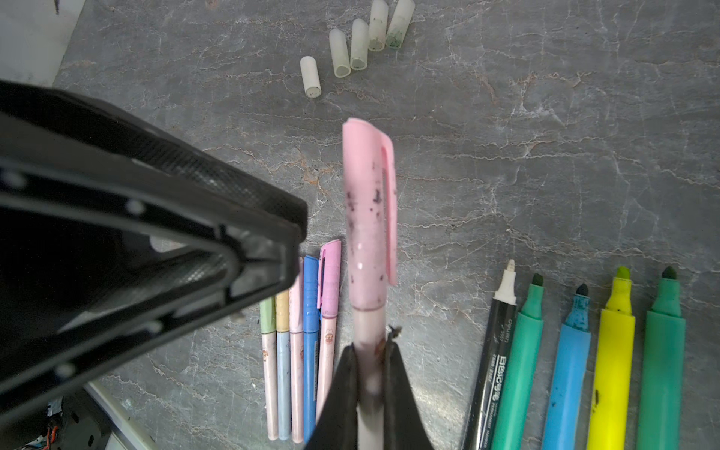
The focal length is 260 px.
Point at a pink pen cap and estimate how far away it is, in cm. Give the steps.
Pixel: (368, 160)
Endpoints: (366, 122), (376, 308)
Size in the image = sqrt((376 - 366)**2 + (308 - 122)**2) = 186 px
Physical size ~ 5.6 cm
Distance from the camera = focal length * physical size / size in the image = 260 * 5.6 / 186 = 7.8 cm
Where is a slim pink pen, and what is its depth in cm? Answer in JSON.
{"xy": [293, 317], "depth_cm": 21.2}
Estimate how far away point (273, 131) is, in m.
0.257
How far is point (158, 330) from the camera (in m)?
0.061
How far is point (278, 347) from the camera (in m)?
0.215
